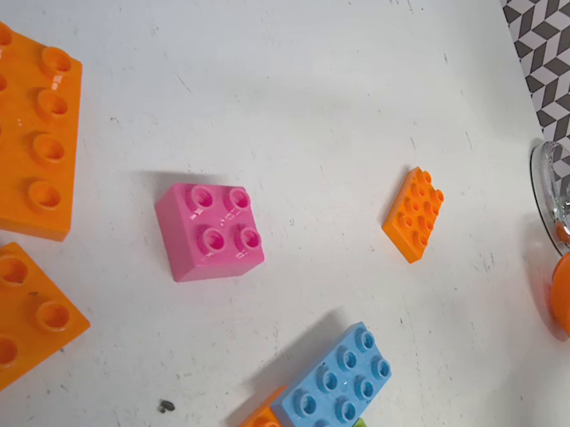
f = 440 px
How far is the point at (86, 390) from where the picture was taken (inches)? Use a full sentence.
The depth of the point at (86, 390) is 6.1 in.
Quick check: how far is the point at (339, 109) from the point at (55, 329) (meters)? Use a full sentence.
distance from the point at (339, 109) to the point at (55, 329) is roughly 0.209 m
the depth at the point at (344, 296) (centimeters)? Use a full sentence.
The distance from the camera to the point at (344, 296) is 24.1 cm.
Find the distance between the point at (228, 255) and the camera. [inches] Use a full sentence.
Seen from the camera, the point at (228, 255) lies at a depth of 7.3 in.
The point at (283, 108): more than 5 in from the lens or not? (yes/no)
Yes.
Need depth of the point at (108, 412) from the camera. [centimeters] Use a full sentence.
The point at (108, 412) lies at roughly 15.4 cm from the camera.
